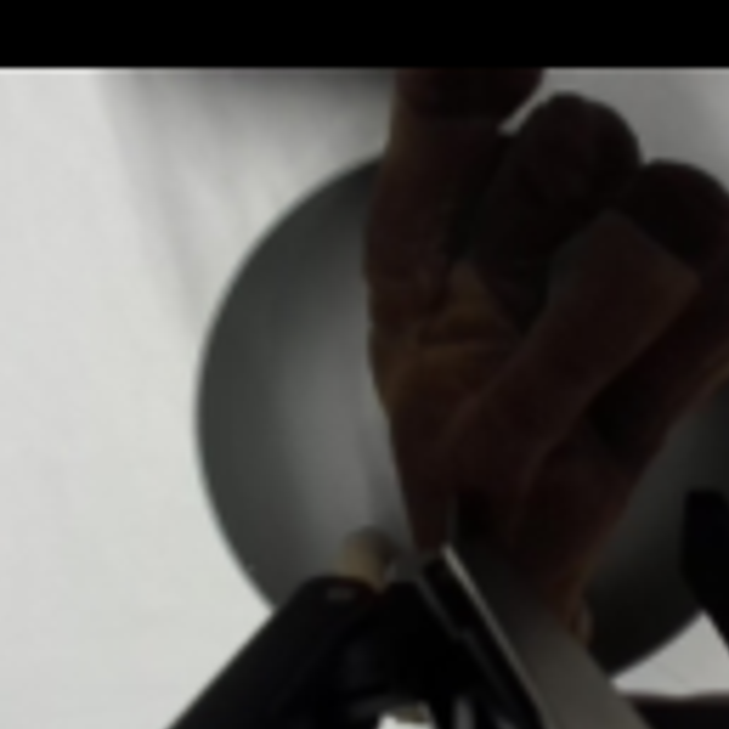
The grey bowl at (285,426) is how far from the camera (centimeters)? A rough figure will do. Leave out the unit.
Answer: 24
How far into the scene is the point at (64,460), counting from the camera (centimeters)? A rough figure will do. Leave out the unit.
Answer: 30
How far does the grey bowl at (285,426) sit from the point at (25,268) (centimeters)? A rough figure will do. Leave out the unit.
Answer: 13
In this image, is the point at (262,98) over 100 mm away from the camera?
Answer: Yes
